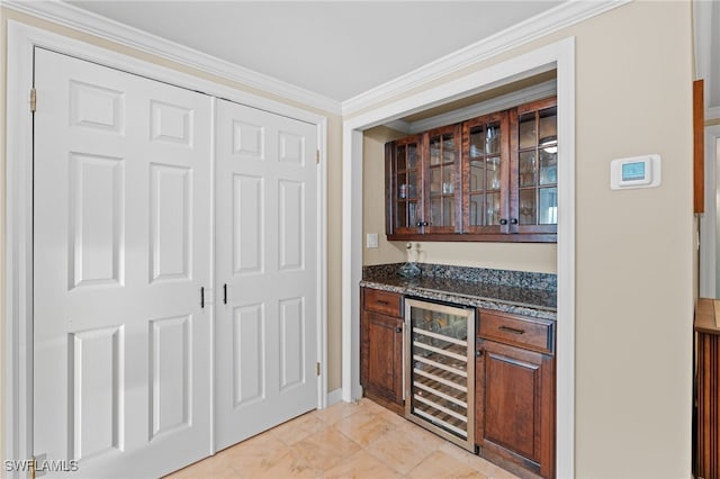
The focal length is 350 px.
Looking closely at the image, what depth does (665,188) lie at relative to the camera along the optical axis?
1.39 meters

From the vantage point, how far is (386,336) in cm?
257

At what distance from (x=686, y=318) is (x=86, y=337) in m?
2.59

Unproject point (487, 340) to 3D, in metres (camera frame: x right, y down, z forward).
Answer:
(0.71, 0.56, 1.97)

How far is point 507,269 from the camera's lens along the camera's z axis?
8.46 ft

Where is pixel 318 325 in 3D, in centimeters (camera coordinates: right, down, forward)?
(-31, 65, 265)

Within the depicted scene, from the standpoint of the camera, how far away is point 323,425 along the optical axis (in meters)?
2.42

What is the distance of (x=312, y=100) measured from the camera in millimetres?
2562

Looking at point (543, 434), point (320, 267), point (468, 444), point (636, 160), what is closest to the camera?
point (636, 160)

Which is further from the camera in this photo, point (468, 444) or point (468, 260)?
point (468, 260)

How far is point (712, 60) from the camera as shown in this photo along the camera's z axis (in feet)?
7.91

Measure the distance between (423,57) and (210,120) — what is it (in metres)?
1.30

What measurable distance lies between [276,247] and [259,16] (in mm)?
1332

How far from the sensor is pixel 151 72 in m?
1.85

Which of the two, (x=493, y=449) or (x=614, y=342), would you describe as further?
(x=493, y=449)

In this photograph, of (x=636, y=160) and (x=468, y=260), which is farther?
(x=468, y=260)

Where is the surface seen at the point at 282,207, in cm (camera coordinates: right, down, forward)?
(-53, -22, 242)

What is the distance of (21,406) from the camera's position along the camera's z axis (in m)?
1.51

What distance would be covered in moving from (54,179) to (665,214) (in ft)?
8.53

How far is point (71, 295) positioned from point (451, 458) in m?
2.17

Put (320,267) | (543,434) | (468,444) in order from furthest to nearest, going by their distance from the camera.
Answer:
1. (320,267)
2. (468,444)
3. (543,434)

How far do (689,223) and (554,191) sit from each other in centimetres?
75

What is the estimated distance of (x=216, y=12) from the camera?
5.36 feet
